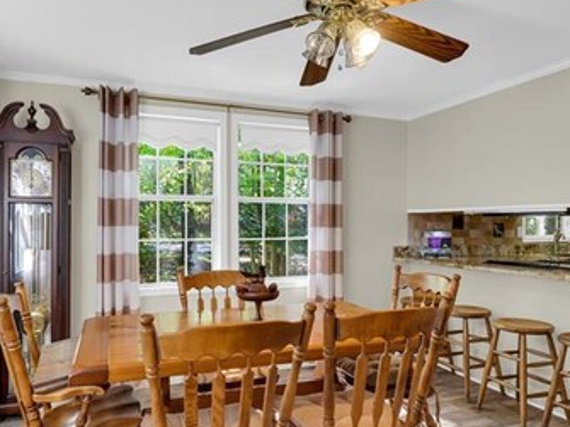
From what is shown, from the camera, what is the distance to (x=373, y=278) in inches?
184

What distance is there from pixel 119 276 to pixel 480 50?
3.01 meters

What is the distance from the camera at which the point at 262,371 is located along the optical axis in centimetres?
226

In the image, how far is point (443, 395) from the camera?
11.9 feet

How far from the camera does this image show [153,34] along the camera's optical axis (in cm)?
276

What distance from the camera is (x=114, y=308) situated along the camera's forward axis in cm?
354

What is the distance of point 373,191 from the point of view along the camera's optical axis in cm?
471

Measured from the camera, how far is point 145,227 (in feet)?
12.9

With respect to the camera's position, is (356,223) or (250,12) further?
(356,223)

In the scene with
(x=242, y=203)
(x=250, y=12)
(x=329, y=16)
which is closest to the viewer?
(x=329, y=16)

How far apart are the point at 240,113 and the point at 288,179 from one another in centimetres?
78

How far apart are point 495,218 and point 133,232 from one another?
335cm

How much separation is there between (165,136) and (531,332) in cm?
304

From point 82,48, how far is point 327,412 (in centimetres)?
262

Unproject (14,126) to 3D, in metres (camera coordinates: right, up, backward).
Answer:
(-1.83, 0.59, -3.11)

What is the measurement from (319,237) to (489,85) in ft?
6.26

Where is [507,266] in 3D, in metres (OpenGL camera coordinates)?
(1.70, -0.40, -3.66)

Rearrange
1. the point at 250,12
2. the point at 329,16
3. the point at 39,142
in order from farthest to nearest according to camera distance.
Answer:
the point at 39,142 > the point at 250,12 > the point at 329,16

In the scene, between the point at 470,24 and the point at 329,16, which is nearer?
the point at 329,16

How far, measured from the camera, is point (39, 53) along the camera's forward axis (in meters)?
3.04

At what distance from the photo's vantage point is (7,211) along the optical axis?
10.2 ft

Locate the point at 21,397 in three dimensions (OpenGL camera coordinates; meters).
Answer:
(-0.97, -0.67, -1.71)
